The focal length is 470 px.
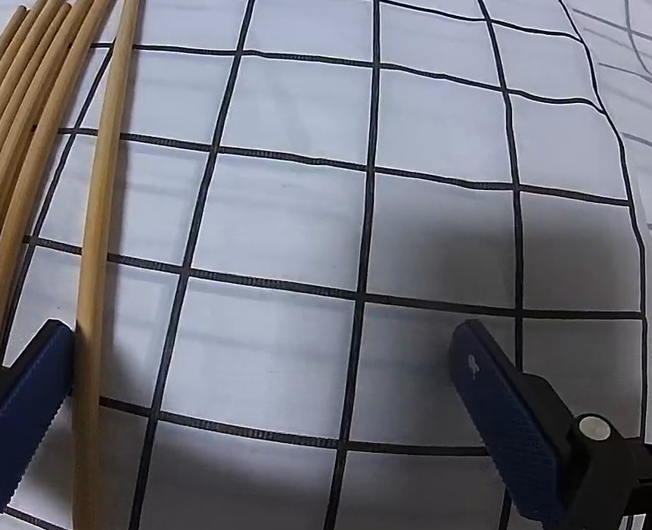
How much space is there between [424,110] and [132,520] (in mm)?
146

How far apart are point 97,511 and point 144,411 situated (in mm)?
31

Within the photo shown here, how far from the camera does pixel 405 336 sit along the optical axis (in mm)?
121

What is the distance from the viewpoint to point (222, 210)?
127mm

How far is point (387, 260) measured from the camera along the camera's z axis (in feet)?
0.416

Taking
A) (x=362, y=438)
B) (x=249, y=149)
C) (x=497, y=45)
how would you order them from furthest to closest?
(x=497, y=45) → (x=249, y=149) → (x=362, y=438)

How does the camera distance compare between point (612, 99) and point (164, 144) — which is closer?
point (164, 144)

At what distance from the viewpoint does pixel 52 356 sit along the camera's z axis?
3.65 inches

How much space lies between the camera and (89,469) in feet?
0.322

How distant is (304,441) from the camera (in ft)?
0.359

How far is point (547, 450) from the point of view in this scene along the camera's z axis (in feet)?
0.231

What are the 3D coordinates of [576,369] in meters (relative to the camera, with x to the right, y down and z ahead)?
(0.074, 0.032, 0.121)

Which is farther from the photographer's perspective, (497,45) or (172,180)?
(497,45)

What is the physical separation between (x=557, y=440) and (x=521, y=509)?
0.016m

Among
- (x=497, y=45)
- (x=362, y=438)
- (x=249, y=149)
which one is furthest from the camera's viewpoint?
(x=497, y=45)

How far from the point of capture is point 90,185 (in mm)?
122

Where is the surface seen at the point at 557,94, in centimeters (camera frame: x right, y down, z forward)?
(8.9, -6.0, 15.1)

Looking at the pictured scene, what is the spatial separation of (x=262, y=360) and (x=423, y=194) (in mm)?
66

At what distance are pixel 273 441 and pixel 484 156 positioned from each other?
0.342 feet

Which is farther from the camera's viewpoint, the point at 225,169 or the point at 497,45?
the point at 497,45

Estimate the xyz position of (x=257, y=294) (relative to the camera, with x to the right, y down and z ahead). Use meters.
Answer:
(-0.018, 0.008, 0.120)

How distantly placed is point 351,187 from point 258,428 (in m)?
0.071

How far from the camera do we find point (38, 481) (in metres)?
0.096
